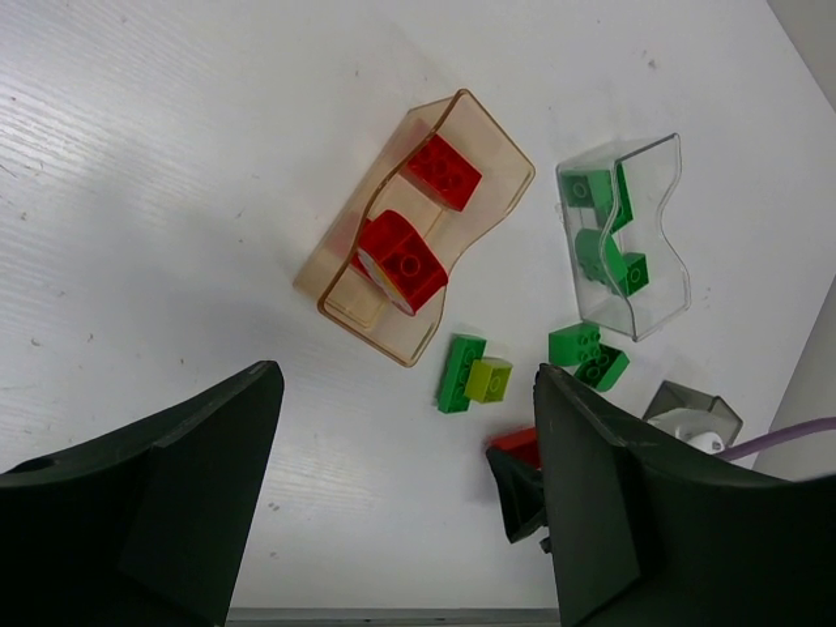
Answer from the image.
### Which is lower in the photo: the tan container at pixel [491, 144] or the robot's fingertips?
The robot's fingertips.

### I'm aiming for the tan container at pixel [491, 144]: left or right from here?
Right.

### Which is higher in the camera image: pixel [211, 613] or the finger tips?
The finger tips.

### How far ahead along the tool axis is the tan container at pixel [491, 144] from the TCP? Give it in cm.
22.7 centimetres.

